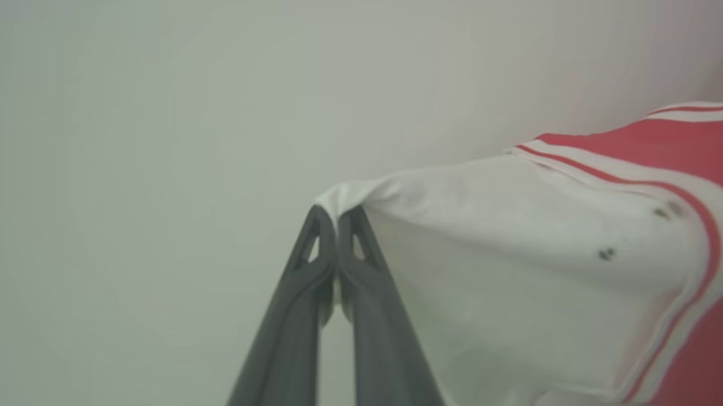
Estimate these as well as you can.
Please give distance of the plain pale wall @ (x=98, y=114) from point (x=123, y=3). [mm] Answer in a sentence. Taking depth into account, the plain pale wall @ (x=98, y=114) and point (x=123, y=3) are 87 millimeters apart.
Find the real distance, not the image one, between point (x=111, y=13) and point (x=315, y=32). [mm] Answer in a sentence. A string stretched from point (x=111, y=13) to point (x=315, y=32) would measure 156 millimeters.
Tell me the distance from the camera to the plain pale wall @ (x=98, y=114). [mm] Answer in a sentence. The depth at the plain pale wall @ (x=98, y=114) is 279 millimeters.
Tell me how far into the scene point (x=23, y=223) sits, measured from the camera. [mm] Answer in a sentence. The range from the camera to point (x=23, y=223) is 294 millimeters.
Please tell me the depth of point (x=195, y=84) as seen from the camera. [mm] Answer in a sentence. From the viewpoint of this photo, point (x=195, y=84) is 263 millimeters away.
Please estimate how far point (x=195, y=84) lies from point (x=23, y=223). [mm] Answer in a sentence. Between point (x=195, y=84) and point (x=23, y=223), the distance is 193 millimeters.
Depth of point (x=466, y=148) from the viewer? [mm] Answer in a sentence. The distance between the lens and point (x=466, y=148) is 267 millimeters.
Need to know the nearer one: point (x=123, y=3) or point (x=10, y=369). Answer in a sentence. Comparing point (x=123, y=3) and point (x=10, y=369), the smaller distance from the camera belongs to point (x=123, y=3).
